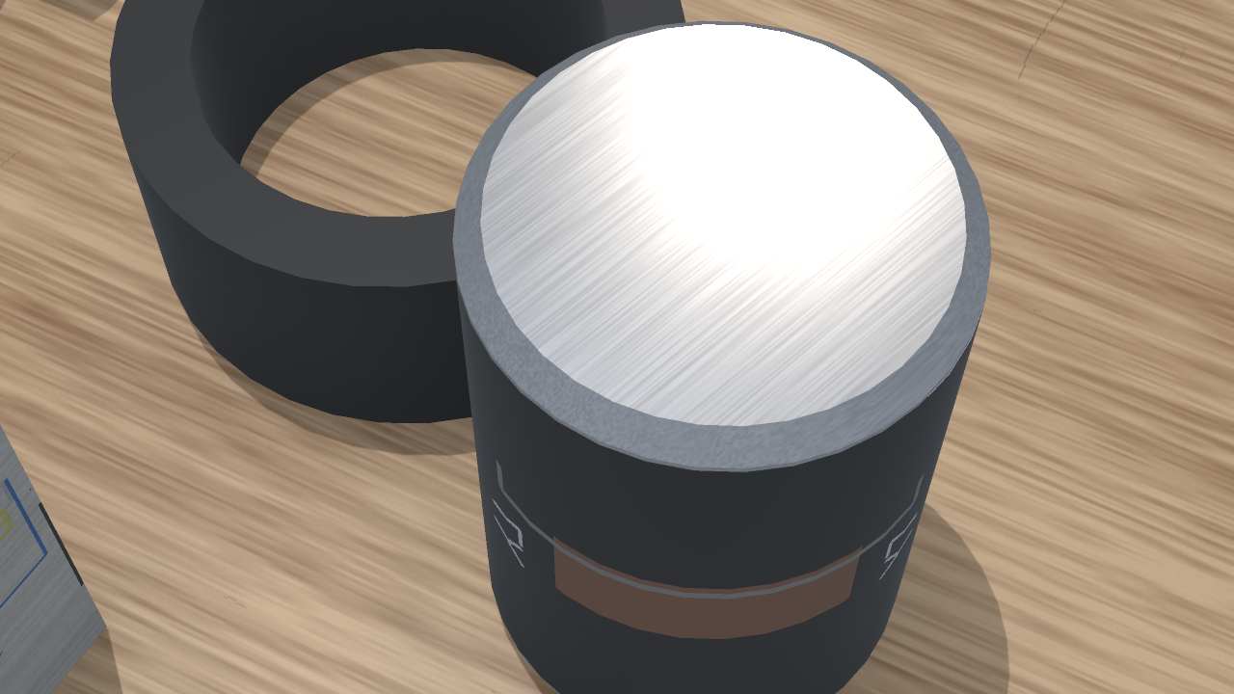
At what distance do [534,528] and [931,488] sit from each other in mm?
104

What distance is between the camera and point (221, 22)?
0.388 m

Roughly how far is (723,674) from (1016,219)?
133 millimetres

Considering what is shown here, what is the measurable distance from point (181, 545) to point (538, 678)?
0.070 m

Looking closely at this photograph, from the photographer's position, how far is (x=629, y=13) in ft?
1.235

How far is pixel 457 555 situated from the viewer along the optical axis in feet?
1.224

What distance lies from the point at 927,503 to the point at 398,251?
10.9cm

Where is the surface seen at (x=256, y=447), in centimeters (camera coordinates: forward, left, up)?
(38.4, 6.7, -1.9)

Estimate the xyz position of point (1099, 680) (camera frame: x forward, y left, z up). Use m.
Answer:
(0.362, -0.085, -0.059)

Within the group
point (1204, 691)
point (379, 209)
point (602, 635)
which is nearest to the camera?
point (602, 635)

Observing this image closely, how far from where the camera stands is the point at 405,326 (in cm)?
35.7

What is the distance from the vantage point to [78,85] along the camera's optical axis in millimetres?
428

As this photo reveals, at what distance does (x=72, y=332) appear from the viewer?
0.397m

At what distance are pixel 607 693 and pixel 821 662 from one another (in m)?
0.036

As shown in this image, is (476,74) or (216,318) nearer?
(216,318)

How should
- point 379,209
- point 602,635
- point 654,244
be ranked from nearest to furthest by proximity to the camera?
point 654,244 < point 602,635 < point 379,209

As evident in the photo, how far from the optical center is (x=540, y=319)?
0.886ft

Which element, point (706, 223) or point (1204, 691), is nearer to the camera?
point (706, 223)

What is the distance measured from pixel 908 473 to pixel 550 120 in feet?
0.232

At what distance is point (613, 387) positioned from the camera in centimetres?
26.5

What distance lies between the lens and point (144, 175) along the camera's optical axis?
0.357m

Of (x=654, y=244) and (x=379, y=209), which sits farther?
(x=379, y=209)

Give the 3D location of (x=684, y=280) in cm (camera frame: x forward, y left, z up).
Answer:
(27.3, -0.9, 0.9)
